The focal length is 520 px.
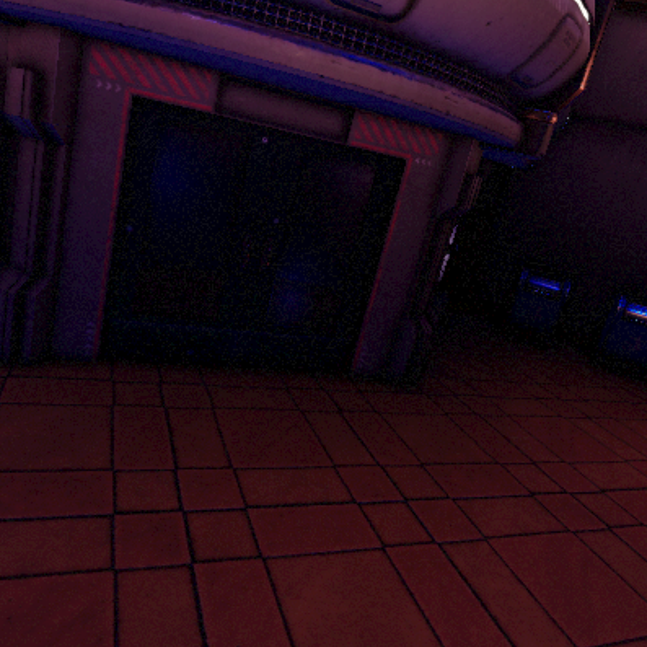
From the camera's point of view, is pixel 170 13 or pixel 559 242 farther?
pixel 559 242

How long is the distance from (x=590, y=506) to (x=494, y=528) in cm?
126

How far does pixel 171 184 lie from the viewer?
4.83 meters

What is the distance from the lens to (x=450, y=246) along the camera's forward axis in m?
9.79

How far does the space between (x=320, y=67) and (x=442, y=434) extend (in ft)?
12.2

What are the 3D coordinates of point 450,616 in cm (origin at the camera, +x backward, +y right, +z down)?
(-336, 75, 175)

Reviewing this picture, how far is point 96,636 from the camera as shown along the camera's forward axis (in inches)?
104

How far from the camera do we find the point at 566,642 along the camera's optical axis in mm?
3415

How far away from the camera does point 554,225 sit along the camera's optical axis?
10379 millimetres

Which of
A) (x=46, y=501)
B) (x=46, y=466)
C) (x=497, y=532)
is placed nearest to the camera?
(x=46, y=501)

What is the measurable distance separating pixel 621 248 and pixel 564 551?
299 inches

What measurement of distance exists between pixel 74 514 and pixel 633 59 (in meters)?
11.0

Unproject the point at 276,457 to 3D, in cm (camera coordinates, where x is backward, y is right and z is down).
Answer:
(-442, -41, 109)

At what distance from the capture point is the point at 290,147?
506 cm

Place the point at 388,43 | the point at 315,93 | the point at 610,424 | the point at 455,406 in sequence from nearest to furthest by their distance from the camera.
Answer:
the point at 388,43 → the point at 315,93 → the point at 455,406 → the point at 610,424

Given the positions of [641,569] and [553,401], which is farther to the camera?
[553,401]

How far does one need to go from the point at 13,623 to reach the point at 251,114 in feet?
13.7

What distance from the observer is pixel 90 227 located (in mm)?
4604

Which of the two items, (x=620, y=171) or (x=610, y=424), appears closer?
(x=610, y=424)

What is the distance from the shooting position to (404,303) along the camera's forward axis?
20.3ft

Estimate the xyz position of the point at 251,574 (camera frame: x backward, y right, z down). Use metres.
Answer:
(-3.24, -0.44, 1.49)

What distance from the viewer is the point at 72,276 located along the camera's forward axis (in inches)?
186

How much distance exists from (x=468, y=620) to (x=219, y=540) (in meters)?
1.60
